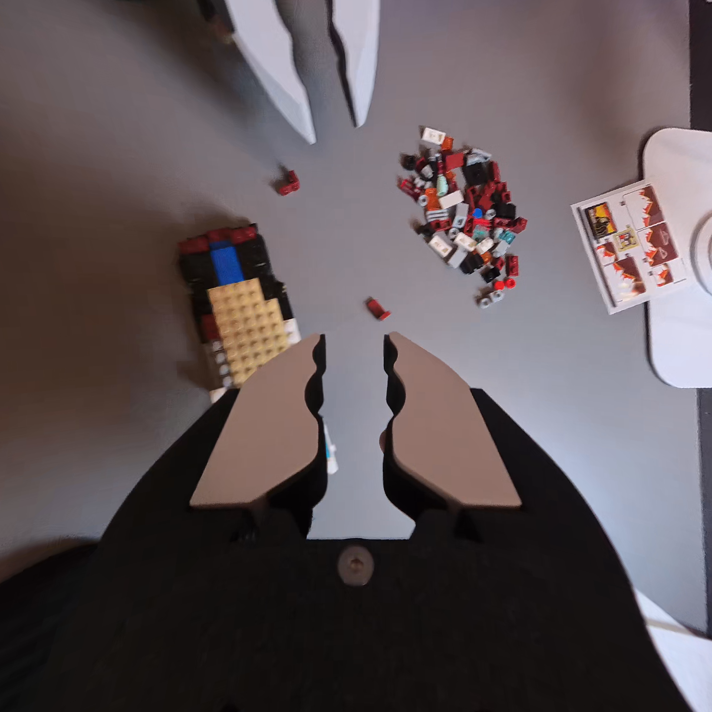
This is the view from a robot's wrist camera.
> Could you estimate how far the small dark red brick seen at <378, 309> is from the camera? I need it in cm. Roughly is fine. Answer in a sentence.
The small dark red brick seen at <378, 309> has a depth from the camera of 22 centimeters.
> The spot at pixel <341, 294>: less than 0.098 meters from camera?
no
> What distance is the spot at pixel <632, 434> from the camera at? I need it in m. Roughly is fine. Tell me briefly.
The spot at pixel <632, 434> sits 0.25 meters from the camera.
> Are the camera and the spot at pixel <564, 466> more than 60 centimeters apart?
no
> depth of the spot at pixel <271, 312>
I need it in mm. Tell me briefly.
The depth of the spot at pixel <271, 312> is 198 millimeters.
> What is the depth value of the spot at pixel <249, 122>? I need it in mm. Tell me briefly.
The spot at pixel <249, 122> sits 220 millimeters from the camera.
